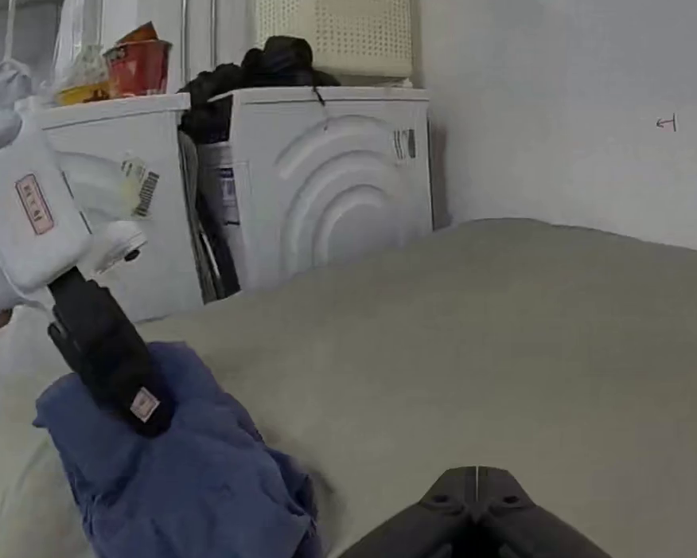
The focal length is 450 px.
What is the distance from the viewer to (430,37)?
1.182 meters

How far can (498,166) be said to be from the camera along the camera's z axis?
3.681 feet

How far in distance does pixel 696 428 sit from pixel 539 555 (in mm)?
307

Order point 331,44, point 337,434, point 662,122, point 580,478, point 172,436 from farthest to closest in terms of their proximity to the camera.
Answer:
point 331,44 → point 662,122 → point 337,434 → point 172,436 → point 580,478

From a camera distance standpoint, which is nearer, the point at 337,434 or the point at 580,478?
the point at 580,478

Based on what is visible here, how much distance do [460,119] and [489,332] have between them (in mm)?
868

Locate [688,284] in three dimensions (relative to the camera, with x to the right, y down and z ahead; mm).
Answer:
(499, 10, 537)

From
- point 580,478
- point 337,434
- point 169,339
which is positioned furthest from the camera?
point 169,339

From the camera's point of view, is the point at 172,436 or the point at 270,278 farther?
the point at 270,278

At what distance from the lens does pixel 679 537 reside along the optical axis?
181 millimetres

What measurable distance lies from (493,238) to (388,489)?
0.731 metres

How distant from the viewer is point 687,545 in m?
0.174

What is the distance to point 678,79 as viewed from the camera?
2.297 ft

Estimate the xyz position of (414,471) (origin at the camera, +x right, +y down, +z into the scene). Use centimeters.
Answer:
(4.0, 13.5, 29.7)

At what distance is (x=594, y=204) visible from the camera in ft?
3.067

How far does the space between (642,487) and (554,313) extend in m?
0.311

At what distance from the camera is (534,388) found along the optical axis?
367 millimetres

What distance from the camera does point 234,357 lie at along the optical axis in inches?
20.16

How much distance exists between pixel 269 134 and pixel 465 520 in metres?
0.836

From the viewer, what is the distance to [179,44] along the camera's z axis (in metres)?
1.461

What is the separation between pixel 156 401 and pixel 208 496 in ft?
0.286

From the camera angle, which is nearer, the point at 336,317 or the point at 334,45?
the point at 336,317

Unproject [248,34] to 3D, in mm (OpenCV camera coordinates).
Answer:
(-436, -918, 1589)
